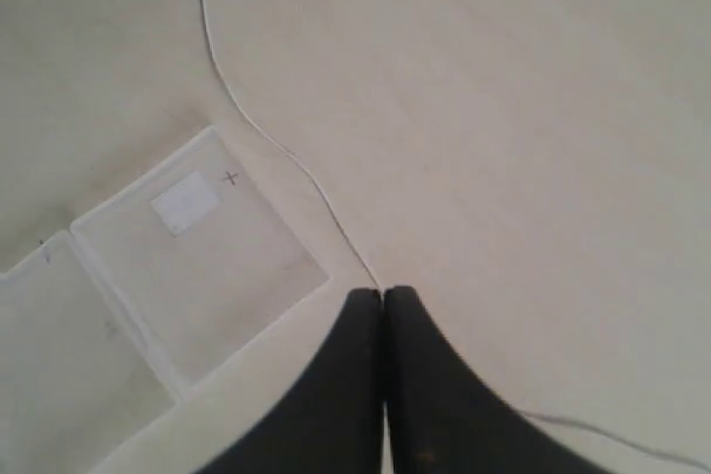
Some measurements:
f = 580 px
gripper has to go right for the case at 234,263?
(A) Yes (B) No
(B) No

